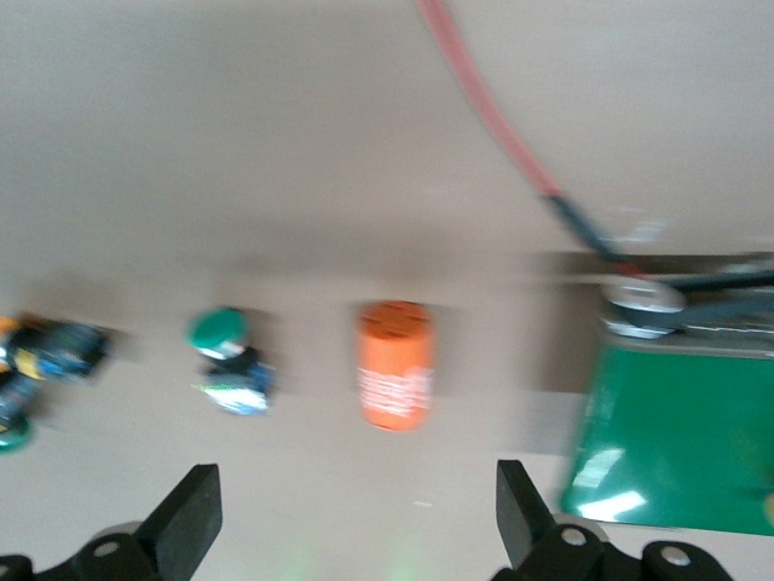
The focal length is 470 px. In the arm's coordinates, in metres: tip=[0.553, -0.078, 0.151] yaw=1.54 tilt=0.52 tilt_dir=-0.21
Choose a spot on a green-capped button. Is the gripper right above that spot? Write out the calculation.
Green-capped button: pixel (231, 362)
Spot straight below the gripper: (398, 252)
Gap right in the image: about -0.115 m
Gap up in the image: about -0.076 m
Image right, in the arm's axes = (cos(yaw), sin(yaw)) = (cos(1.54), sin(1.54)) = (0.031, 1.000)
Image up, in the arm's axes = (-sin(yaw), cos(yaw)) = (-1.000, 0.031)
Move = gap right * image right + gap up * image up = -0.115 * (0.031, 1.000) + (-0.076) * (-1.000, 0.031) = (0.072, -0.117) m
Target = tip + move = (0.553, -0.078) + (0.072, -0.117) = (0.625, -0.195) m
Length of the move = sqrt(0.072^2 + (-0.117)^2) = 0.137 m
Lined up (within 0.02 m)? 0.137 >= 0.02, so no
